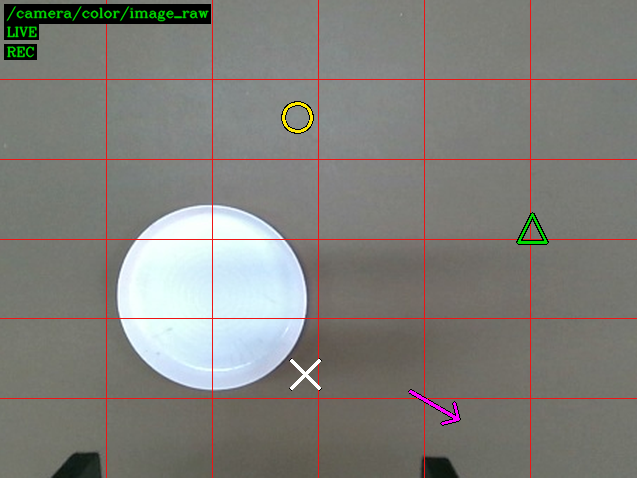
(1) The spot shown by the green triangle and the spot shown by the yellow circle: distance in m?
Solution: 0.255
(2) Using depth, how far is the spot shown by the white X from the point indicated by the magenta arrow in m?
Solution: 0.168
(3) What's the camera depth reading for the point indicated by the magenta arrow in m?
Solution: 0.562
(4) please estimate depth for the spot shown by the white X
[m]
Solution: 0.553
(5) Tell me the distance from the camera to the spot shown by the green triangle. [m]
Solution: 0.545
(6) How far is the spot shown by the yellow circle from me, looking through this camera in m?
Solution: 0.527
